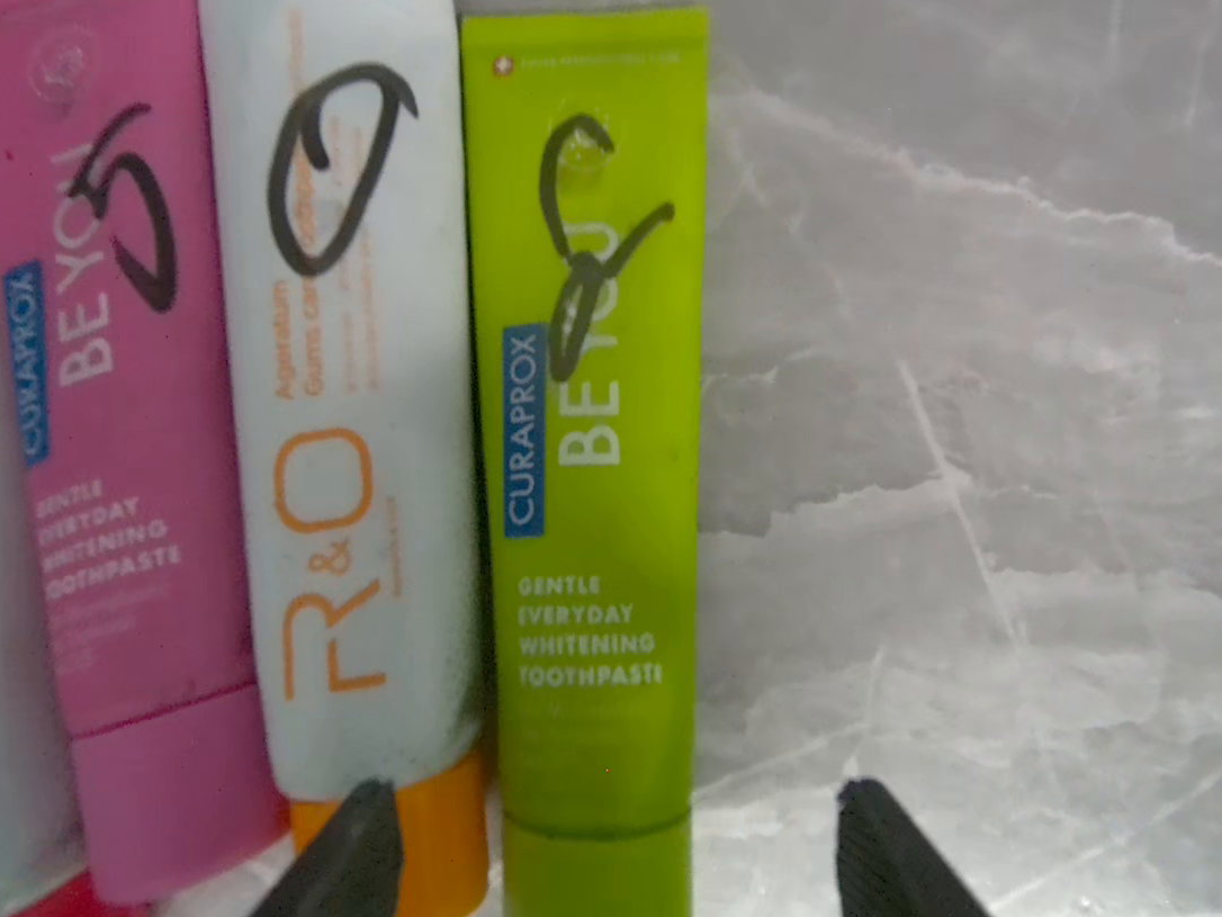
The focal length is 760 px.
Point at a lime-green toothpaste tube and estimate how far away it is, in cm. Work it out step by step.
Pixel: (598, 473)
Endpoints: (488, 518), (698, 512)
Size in the image = sqrt((698 - 488)**2 + (518 - 512)**2) = 210 px
Real size ~ 3.1 cm
Distance = focal length * real size / size in the image = 760 * 3.1 / 210 = 11.2 cm
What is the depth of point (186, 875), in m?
0.105
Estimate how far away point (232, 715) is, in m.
0.108
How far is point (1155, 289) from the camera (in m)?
0.141
